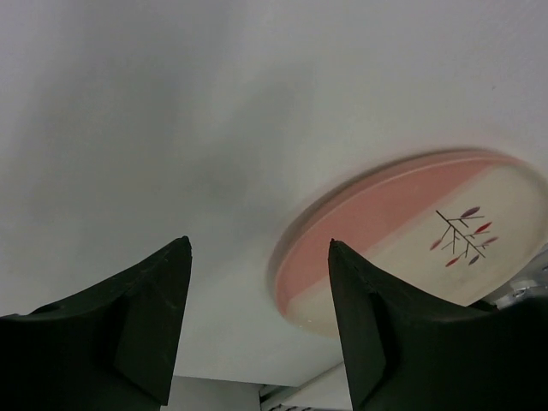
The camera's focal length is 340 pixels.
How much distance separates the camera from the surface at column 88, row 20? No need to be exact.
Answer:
12 cm
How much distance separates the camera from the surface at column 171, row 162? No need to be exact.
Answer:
16 cm
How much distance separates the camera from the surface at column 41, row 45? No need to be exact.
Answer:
12 cm
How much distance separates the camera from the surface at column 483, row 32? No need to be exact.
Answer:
14 cm
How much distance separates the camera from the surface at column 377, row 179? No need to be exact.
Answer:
19 cm
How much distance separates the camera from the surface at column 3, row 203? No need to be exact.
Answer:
17 cm
